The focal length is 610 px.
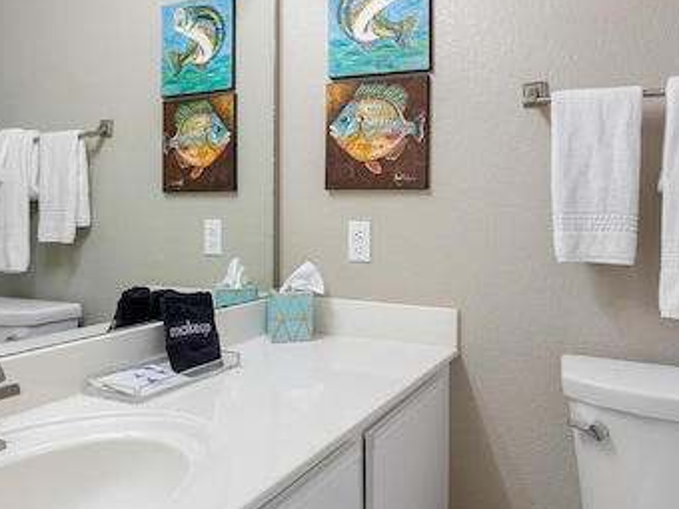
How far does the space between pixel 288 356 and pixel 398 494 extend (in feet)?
1.37

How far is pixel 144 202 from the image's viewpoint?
4.75 ft

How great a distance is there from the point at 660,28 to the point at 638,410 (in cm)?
85

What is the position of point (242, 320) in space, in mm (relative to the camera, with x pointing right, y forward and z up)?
(-256, 1660, -172)

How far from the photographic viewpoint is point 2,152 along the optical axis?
112cm

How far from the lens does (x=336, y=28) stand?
1.67m

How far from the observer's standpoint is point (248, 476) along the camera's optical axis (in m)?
0.86

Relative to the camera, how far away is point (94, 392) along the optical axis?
1.21 metres

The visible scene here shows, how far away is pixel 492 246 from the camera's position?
60.3 inches

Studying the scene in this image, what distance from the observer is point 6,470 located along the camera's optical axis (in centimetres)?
93

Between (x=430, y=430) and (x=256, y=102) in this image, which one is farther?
(x=256, y=102)

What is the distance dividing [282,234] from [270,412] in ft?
2.60

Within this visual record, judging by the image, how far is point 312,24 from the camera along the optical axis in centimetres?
172

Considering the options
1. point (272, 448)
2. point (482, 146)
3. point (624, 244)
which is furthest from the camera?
point (482, 146)

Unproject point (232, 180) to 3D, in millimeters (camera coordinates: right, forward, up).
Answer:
(-295, 1700, 210)

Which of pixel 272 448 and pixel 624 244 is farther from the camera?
pixel 624 244

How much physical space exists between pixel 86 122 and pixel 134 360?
20.2 inches

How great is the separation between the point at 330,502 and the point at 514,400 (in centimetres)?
69

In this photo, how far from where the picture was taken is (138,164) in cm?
142

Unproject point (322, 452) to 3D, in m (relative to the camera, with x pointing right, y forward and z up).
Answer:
(-0.02, 0.96, -0.30)

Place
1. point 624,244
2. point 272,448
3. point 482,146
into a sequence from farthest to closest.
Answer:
1. point 482,146
2. point 624,244
3. point 272,448

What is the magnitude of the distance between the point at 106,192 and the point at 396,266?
754mm

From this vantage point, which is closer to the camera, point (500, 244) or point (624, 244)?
point (624, 244)
